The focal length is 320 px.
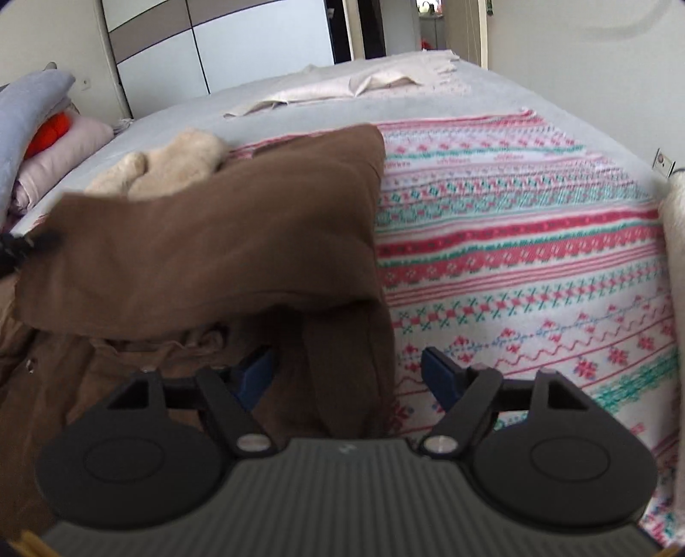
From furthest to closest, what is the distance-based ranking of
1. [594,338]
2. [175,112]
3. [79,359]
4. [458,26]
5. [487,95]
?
[458,26] > [175,112] > [487,95] > [79,359] > [594,338]

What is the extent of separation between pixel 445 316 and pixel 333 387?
74 millimetres

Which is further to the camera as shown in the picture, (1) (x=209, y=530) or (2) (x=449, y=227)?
(2) (x=449, y=227)

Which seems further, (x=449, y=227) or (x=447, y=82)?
(x=447, y=82)

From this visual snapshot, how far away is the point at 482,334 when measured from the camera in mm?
157

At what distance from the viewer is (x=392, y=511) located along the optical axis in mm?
43

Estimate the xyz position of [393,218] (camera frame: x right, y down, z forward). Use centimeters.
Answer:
(3.6, -4.9, 23.7)

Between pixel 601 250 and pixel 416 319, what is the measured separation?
16.0cm

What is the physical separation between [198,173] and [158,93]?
6.699 feet

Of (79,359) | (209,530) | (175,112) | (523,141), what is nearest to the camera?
(209,530)

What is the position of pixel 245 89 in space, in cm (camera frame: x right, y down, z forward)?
(-37.2, -71.7, 98.5)

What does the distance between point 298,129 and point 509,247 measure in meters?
0.43

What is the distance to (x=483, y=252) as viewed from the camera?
0.20 m

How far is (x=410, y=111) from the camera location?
48.4 cm

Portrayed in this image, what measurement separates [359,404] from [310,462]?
78 mm

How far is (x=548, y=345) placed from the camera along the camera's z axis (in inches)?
5.65

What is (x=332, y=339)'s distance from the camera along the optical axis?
0.15 m

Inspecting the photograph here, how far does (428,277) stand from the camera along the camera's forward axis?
19.0 cm

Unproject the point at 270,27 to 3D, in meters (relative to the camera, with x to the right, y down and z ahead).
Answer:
(-0.435, -1.474, 1.362)

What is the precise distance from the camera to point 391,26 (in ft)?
7.90

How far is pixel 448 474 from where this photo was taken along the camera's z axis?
5.0 centimetres

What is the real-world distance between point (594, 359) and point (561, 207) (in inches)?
5.80

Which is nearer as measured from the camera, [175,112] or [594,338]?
[594,338]
